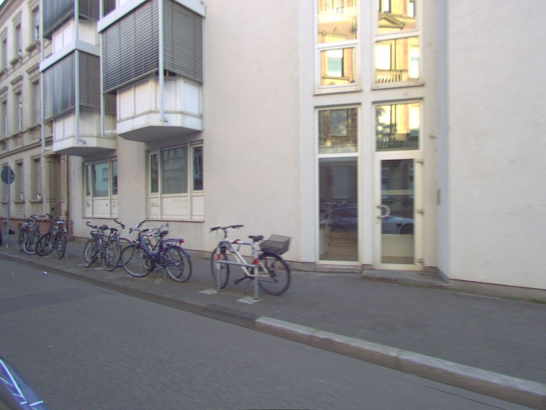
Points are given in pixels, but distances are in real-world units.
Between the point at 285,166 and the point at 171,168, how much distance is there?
429cm

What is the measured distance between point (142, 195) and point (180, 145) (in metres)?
2.31

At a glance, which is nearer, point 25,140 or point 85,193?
point 85,193

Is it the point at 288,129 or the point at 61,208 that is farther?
the point at 61,208

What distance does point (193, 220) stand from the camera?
369 inches

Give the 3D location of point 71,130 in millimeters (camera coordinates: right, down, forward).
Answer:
(-6686, -2398, 11422)

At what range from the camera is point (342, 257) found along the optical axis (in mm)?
9004

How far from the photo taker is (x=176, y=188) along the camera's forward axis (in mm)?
9880

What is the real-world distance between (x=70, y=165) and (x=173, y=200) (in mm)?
7036

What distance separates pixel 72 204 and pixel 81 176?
4.35 feet

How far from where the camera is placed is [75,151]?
12.1m

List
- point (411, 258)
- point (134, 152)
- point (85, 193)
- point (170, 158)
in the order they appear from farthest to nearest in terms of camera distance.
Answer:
point (85, 193)
point (134, 152)
point (170, 158)
point (411, 258)

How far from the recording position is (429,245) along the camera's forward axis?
6407mm

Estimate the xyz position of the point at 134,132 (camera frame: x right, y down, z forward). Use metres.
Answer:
(-3.68, -1.88, 9.16)

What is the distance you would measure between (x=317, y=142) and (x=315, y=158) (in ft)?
1.00

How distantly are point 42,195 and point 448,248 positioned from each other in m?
17.4

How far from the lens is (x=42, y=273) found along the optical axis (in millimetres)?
8482

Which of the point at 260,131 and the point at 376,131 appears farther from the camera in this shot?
the point at 260,131

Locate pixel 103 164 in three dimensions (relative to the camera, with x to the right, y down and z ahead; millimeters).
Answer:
(-6277, -1469, 12720)

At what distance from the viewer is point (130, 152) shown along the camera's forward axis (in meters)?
11.3

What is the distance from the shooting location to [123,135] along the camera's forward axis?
9.47 meters

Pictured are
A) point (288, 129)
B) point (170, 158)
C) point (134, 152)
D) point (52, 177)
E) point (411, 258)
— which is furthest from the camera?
point (52, 177)

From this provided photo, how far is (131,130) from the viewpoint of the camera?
8990 millimetres
